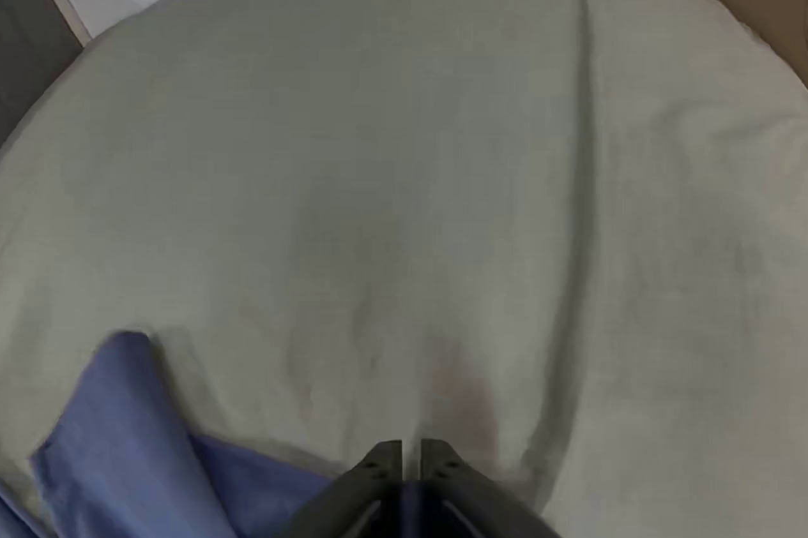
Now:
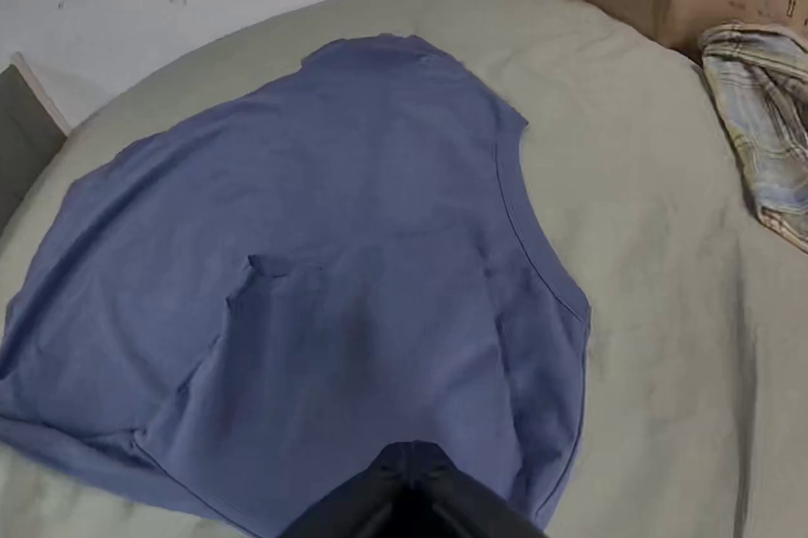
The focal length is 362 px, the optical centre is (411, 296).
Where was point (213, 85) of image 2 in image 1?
[249, 21]
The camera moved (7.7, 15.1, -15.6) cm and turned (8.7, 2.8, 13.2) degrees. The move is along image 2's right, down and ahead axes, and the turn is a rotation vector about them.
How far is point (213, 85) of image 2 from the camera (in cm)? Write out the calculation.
Match in image 1: (249, 21)
Lens distortion: too large to triangulate
Depth by eye ≈ 49.1 cm
